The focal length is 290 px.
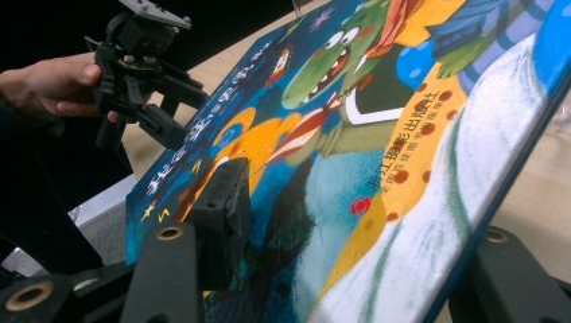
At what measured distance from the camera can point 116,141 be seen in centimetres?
32.3

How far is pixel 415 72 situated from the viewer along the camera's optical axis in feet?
0.274

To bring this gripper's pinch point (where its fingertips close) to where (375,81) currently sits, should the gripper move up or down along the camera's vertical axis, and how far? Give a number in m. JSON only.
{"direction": "up", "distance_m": 0.034}

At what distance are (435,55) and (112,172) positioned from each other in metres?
1.672

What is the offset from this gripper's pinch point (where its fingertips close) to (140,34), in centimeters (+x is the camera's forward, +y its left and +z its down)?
(15.1, 13.9, -12.5)

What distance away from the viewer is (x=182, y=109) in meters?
0.424

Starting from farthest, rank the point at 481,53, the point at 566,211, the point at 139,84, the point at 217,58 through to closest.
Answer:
the point at 217,58, the point at 139,84, the point at 566,211, the point at 481,53

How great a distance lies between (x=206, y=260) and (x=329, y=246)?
0.101 ft

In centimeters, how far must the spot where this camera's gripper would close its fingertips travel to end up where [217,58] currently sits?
52.5

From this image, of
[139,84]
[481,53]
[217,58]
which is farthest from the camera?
[217,58]

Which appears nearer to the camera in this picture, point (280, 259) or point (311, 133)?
point (280, 259)

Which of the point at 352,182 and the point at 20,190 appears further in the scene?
the point at 20,190

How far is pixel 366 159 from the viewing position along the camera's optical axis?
7.7 cm

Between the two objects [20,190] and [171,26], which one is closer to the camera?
[171,26]

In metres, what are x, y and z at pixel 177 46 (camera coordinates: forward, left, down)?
(1.176, 0.433, -0.470)

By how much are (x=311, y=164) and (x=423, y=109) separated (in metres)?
0.035

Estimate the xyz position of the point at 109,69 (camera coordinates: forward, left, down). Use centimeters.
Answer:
(25.0, 15.0, -8.0)

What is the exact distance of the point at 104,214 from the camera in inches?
58.19

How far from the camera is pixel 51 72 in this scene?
28.6 centimetres

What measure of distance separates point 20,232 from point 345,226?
0.503 m

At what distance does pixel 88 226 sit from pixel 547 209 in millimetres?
1730

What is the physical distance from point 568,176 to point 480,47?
136 millimetres

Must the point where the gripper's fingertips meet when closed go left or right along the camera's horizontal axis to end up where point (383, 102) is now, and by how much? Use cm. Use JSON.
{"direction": "right", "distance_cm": 2.0}

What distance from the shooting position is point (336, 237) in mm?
70

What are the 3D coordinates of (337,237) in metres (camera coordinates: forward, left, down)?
(0.070, -0.013, 0.018)

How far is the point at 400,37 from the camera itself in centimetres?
10.0

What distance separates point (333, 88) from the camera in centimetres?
11.4
